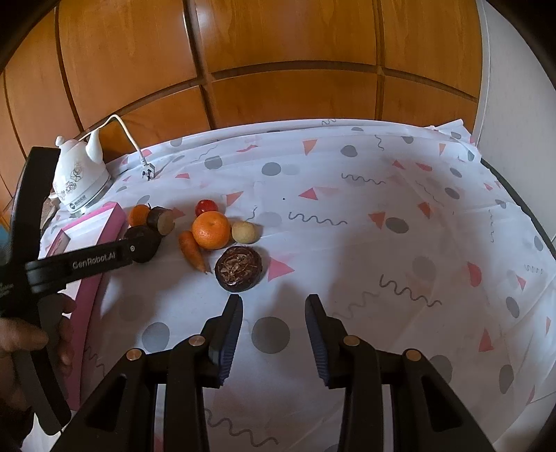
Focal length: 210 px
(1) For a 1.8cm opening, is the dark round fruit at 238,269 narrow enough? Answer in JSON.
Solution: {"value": false}
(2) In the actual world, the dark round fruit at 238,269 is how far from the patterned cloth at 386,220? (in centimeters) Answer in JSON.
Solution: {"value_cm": 18}
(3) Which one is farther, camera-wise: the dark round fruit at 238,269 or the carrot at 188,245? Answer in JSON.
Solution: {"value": "carrot"}
